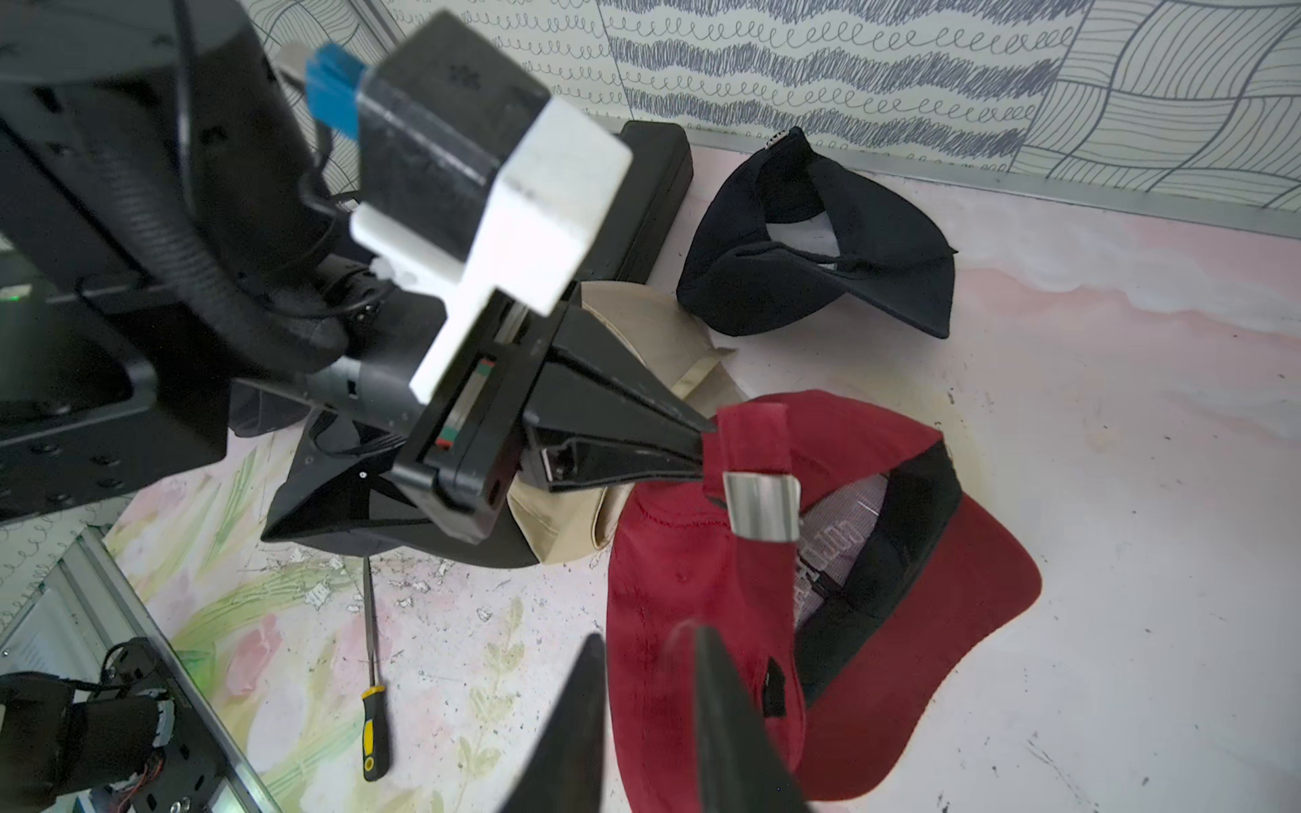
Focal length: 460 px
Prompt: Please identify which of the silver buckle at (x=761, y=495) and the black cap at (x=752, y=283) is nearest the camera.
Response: The nearer one is the silver buckle.

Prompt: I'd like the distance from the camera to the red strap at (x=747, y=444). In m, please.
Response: That's 0.120 m.

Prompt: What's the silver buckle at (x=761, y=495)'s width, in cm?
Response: Best guess: 1.9 cm.

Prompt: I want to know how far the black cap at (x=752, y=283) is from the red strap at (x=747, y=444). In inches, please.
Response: 8.7 in or so.

